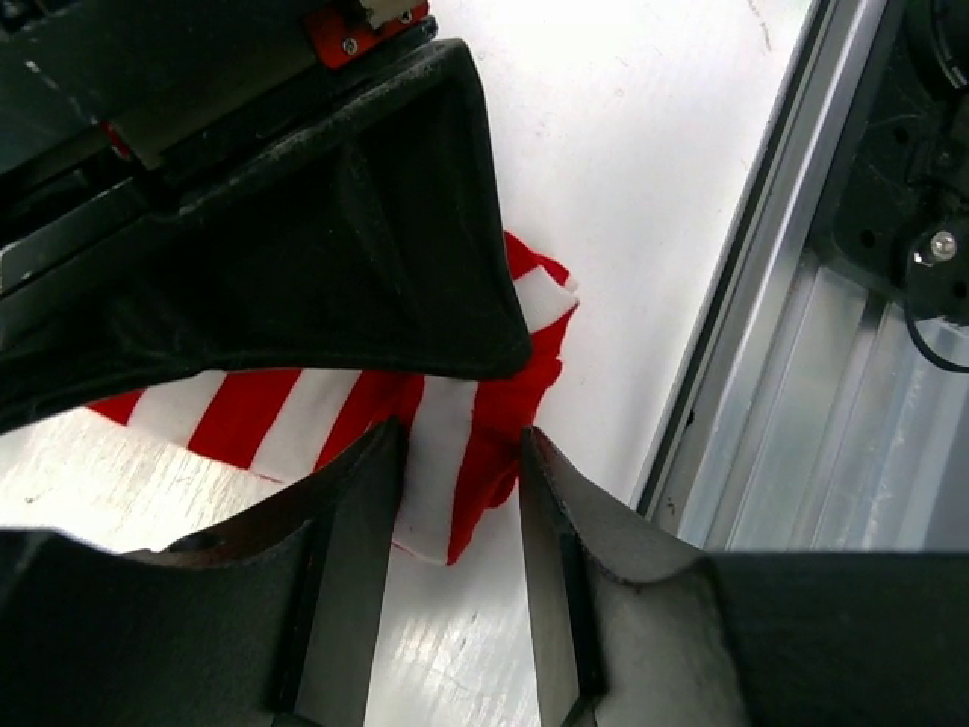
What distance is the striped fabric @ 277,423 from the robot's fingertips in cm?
About 5.2 cm

